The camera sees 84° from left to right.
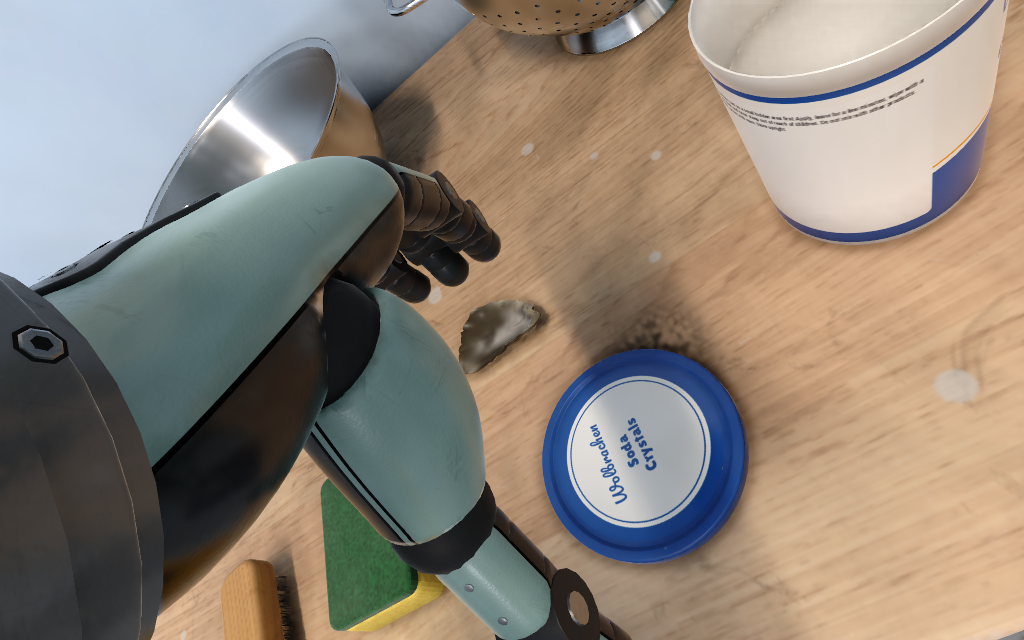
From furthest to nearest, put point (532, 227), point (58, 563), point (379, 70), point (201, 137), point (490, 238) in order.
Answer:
point (379, 70)
point (201, 137)
point (532, 227)
point (490, 238)
point (58, 563)

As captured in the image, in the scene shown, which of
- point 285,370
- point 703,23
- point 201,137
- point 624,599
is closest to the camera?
point 285,370

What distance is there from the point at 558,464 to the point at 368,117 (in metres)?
0.312

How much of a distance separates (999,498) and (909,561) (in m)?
0.040

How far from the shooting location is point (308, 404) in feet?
0.250

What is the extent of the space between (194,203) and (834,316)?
0.275 m

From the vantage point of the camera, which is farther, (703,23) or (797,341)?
(797,341)

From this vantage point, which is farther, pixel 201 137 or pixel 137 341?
pixel 201 137

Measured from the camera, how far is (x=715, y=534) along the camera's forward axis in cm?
26.3

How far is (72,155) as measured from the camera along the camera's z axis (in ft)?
1.945

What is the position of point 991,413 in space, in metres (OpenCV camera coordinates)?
(0.190, 0.037, 0.226)

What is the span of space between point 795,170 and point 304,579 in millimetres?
395

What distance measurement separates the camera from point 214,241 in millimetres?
77

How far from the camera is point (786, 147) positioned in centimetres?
23.1

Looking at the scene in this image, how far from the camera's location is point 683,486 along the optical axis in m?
0.273

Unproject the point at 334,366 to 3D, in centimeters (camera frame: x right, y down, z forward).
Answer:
(-2.7, 0.7, 8.5)

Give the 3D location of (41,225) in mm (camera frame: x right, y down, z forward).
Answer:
(-527, -106, 639)

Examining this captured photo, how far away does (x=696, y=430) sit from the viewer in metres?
0.281

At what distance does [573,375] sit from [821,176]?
0.552 feet

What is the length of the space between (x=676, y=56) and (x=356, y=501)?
40.3 cm

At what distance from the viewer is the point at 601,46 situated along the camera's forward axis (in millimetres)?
450

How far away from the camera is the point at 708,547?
0.864 feet

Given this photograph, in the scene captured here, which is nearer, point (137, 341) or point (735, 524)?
point (137, 341)
